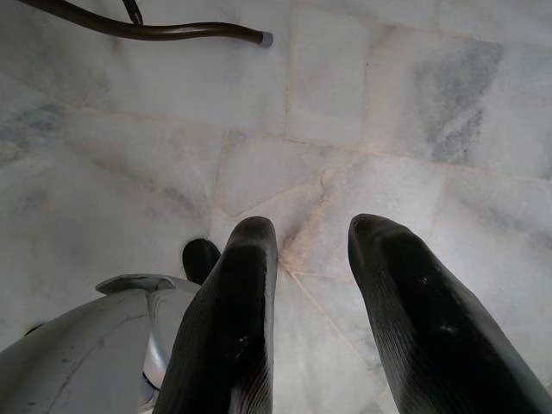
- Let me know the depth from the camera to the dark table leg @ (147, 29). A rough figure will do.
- ~53 cm.
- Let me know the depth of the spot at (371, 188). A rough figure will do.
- ~66 cm.
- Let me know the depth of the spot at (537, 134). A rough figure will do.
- ~67 cm.
